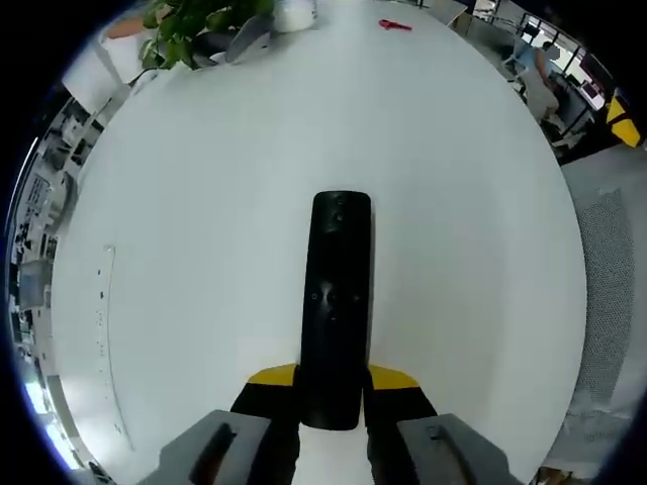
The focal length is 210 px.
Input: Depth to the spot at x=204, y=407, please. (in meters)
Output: The depth is 0.118m.
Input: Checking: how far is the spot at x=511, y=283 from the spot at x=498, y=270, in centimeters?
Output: Around 1.8cm.
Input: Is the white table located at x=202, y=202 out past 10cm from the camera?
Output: Yes
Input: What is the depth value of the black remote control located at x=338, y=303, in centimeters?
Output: I'd say 10.9cm.
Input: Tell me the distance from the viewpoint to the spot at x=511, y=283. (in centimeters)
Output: Roughly 12.8cm from the viewpoint.
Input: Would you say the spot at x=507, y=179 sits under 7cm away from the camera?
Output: No
